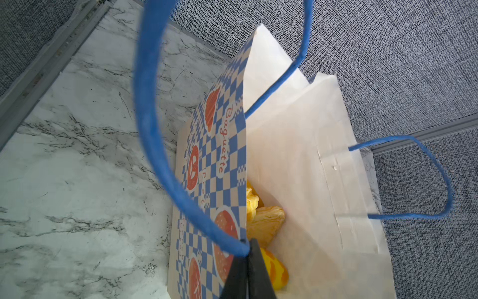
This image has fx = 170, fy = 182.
> how much distance between gripper fingers and the paper bag at column 302, row 170
Reply in plain English.
Around 158 mm, I'd say.
